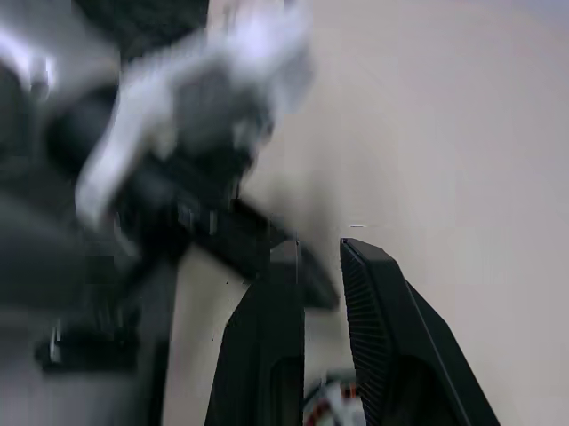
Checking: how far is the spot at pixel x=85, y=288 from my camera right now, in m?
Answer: 0.128 metres
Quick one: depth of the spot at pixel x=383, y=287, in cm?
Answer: 7.1 centimetres
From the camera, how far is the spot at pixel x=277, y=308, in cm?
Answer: 6.8 centimetres
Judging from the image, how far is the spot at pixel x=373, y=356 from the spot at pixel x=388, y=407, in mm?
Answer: 9 millimetres
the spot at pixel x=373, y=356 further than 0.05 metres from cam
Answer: yes
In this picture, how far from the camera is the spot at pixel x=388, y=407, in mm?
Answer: 65 millimetres
